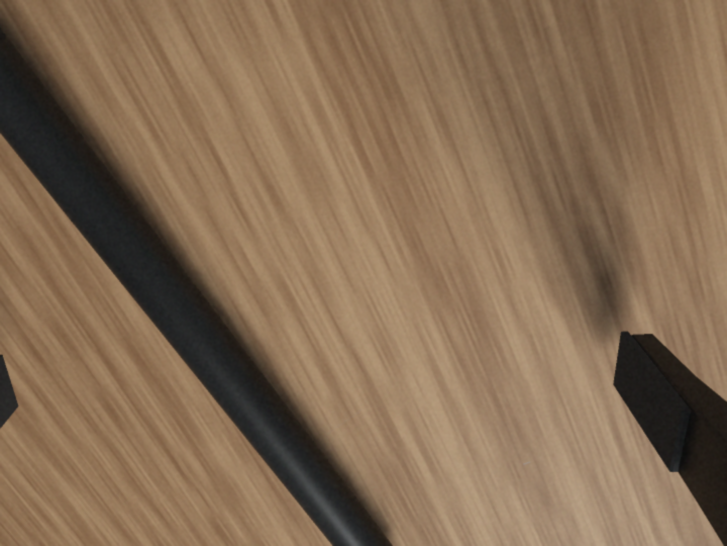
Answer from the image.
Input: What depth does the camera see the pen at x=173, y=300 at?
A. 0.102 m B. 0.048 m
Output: A
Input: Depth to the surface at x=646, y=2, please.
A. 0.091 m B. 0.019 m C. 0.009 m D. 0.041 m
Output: A
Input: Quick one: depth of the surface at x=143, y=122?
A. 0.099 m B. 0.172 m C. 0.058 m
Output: A
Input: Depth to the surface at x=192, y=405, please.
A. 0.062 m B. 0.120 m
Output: B
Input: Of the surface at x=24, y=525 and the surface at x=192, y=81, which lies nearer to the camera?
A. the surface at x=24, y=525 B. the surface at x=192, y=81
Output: B
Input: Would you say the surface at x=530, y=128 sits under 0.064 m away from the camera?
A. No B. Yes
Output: A
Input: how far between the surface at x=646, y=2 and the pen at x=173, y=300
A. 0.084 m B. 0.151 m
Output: A
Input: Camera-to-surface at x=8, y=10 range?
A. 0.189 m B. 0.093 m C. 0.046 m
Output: B
